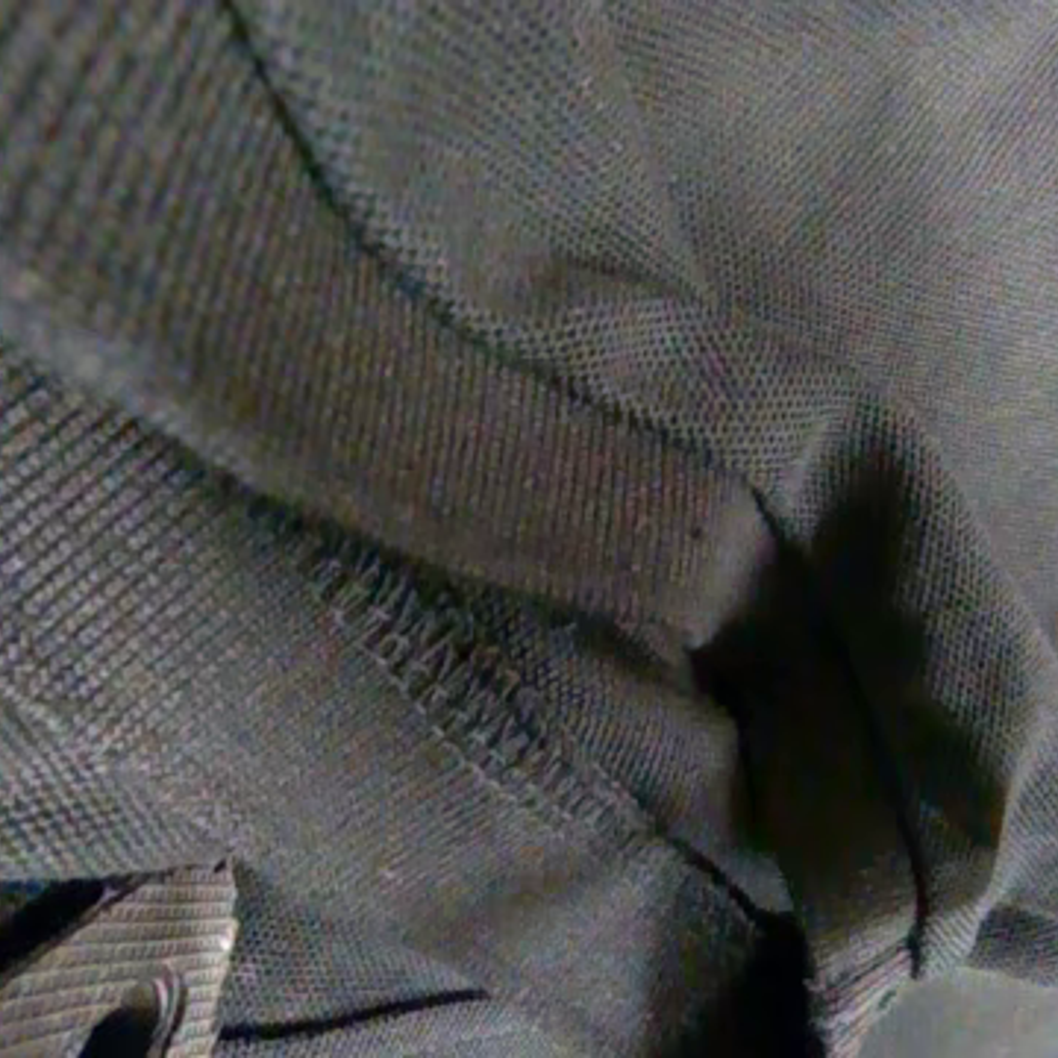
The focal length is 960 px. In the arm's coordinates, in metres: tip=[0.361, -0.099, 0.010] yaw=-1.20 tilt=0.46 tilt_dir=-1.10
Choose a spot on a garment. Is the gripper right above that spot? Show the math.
Garment: pixel (574, 474)
Spot straight below the gripper: (579, 753)
Offset right in the picture ~ 0.000 m
Offset up in the picture ~ 0.035 m
Picture right, in the arm's axes = (cos(yaw), sin(yaw)) = (cos(-1.20), sin(-1.20)) = (0.362, -0.932)
Picture up, in the arm's axes = (-sin(yaw), cos(yaw)) = (0.932, 0.362)
Move = offset right * picture right + offset up * picture up = 0.000 * (0.362, -0.932) + 0.035 * (0.932, 0.362) = (0.033, 0.013) m
Target = tip + move = (0.361, -0.099) + (0.033, 0.013) = (0.394, -0.086) m
Length of the move = sqrt(0.033**2 + 0.013**2) = 0.035 m
Lined up (within 0.02 m)? 0.035 >= 0.02, so no
